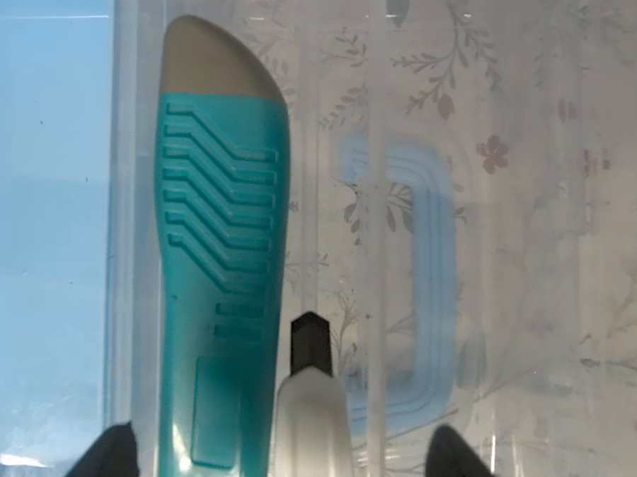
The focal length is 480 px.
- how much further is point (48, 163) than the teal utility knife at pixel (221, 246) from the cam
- roughly 11.9 centimeters
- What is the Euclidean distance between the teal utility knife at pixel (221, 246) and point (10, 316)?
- roughly 18.7 centimeters
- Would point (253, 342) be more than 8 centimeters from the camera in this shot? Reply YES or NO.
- YES
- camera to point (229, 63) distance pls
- roughly 11.1 centimeters
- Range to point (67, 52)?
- roughly 22.8 centimeters
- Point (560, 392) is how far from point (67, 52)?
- roughly 28.8 centimeters
